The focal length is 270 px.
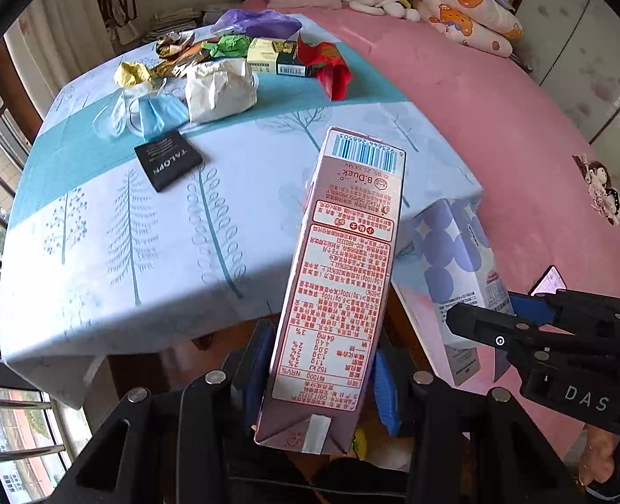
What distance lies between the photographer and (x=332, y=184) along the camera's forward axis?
10.4 cm

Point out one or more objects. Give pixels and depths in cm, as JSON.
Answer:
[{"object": "pink strawberry milk carton", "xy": [341, 278], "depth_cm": 9.7}, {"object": "blue face mask", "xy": [158, 114], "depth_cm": 26.7}, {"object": "crumpled white paper bag", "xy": [220, 88], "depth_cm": 25.0}, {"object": "red wrapper", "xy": [328, 70], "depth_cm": 30.8}, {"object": "green-and-cream box", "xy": [272, 57], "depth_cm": 31.5}, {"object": "pink sheet", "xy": [512, 147], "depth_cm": 57.4}]

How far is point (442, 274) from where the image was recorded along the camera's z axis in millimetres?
144

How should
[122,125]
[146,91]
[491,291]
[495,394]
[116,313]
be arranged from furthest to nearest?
[146,91]
[122,125]
[116,313]
[491,291]
[495,394]

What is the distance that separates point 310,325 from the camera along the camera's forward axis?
0.304 feet

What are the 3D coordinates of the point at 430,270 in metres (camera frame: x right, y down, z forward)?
(0.073, 0.011, 0.151)

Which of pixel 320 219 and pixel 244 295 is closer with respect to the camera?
pixel 320 219

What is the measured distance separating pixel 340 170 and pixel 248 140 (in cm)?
21.2

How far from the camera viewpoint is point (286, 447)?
0.08 meters

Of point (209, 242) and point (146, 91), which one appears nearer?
point (209, 242)

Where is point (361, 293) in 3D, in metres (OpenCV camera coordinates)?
(0.019, 0.015, 0.097)

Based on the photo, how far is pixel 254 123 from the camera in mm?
290

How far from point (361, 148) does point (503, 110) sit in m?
0.99

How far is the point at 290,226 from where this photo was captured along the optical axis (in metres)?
0.24

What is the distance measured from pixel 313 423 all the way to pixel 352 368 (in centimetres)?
2.6

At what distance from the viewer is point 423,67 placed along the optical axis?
0.69m

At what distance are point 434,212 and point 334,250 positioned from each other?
0.270ft

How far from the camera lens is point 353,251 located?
100mm
